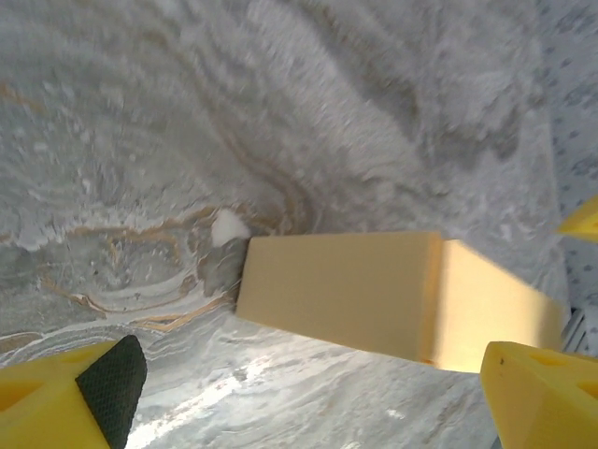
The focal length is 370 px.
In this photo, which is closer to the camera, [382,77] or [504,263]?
[382,77]

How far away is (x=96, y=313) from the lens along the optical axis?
0.142m

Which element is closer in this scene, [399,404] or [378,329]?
[378,329]

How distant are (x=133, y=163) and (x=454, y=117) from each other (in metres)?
0.300

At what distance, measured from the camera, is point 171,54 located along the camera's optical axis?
0.165 meters

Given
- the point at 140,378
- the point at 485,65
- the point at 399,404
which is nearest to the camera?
the point at 140,378

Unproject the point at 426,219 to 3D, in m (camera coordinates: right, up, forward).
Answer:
(0.103, 0.005, 0.307)

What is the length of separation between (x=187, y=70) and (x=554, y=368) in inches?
6.90

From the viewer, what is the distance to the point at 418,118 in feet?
0.995

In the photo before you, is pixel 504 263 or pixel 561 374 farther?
pixel 504 263

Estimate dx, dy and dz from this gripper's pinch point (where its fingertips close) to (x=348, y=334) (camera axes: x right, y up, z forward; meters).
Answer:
(0.014, -0.003, 0.035)

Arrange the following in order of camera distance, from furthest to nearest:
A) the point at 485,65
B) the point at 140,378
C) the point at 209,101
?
the point at 485,65, the point at 209,101, the point at 140,378

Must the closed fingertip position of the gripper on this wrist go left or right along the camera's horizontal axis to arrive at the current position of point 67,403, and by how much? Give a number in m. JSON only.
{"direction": "left", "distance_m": 0.045}

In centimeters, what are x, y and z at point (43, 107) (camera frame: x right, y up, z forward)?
(-9.5, 4.3, 13.2)

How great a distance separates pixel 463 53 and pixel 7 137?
38.6 centimetres

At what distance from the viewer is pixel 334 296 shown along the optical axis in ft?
0.450

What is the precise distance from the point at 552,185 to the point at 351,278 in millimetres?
560

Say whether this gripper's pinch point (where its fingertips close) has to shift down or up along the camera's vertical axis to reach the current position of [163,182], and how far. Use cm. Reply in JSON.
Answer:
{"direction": "up", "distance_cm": 5.4}

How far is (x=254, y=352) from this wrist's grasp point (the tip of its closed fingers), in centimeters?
10.5

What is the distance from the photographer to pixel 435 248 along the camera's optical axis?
0.382ft

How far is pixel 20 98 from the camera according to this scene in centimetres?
12.8

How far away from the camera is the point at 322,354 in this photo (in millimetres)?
221

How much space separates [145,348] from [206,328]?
0.094 ft

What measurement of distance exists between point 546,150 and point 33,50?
614mm

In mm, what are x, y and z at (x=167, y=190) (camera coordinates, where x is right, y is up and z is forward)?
(-60, 15, 162)

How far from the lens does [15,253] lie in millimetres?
126

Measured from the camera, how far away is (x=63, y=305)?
0.441 ft
